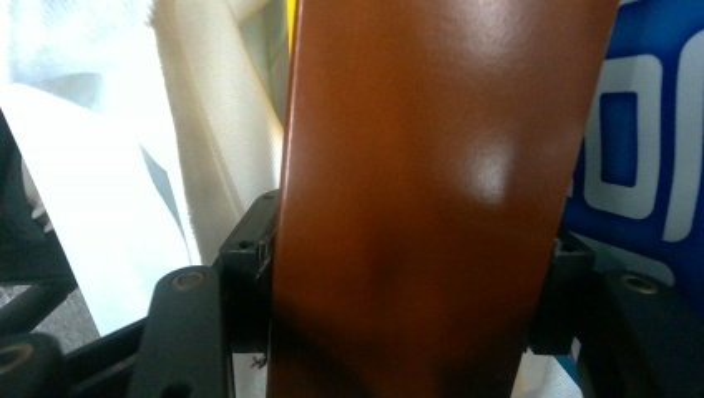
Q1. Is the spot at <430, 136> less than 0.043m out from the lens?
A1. Nope

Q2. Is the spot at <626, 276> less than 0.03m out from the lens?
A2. Nope

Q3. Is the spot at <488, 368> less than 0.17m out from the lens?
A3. Yep

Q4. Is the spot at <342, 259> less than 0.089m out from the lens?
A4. Yep

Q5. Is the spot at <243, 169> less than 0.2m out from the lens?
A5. Yep

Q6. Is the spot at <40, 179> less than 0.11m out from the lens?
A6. Nope

